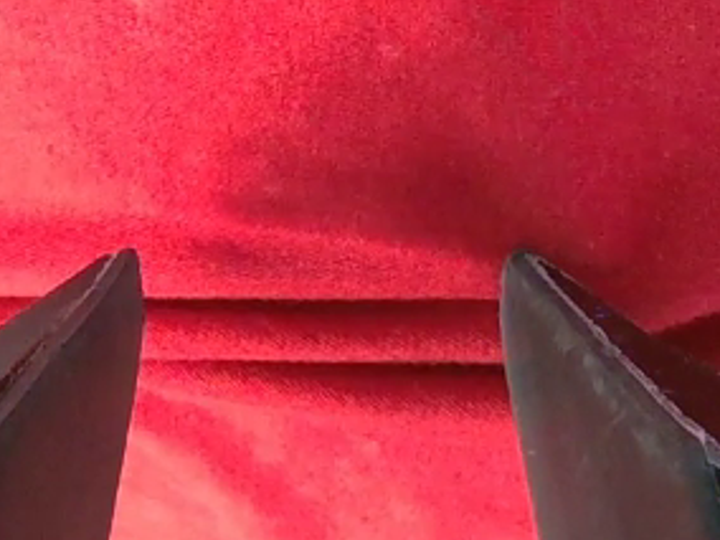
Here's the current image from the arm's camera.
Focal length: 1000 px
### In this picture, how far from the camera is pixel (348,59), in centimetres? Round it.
approximately 13 centimetres

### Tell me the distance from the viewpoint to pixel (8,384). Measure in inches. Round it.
approximately 4 inches

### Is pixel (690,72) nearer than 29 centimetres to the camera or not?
yep

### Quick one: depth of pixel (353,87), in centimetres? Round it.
approximately 14 centimetres

